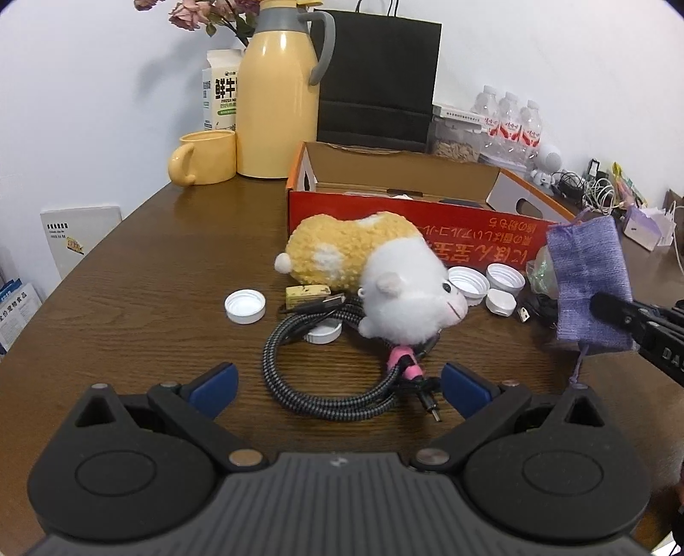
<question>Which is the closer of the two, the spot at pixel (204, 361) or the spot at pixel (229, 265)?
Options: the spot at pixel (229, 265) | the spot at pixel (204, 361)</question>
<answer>the spot at pixel (204, 361)</answer>
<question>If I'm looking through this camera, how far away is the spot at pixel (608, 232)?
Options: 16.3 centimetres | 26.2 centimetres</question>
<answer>16.3 centimetres</answer>
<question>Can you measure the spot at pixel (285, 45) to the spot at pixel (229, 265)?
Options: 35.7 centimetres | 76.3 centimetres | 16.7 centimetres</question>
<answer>35.7 centimetres</answer>
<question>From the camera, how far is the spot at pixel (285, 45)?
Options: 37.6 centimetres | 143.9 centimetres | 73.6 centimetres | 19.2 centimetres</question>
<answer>37.6 centimetres</answer>
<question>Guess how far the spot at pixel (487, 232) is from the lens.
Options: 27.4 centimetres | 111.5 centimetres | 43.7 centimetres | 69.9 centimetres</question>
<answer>27.4 centimetres</answer>
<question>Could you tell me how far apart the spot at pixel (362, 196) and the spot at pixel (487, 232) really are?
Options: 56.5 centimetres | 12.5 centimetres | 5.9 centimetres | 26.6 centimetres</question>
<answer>12.5 centimetres</answer>
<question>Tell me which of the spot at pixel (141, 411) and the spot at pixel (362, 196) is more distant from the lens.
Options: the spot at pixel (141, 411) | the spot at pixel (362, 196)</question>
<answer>the spot at pixel (362, 196)</answer>
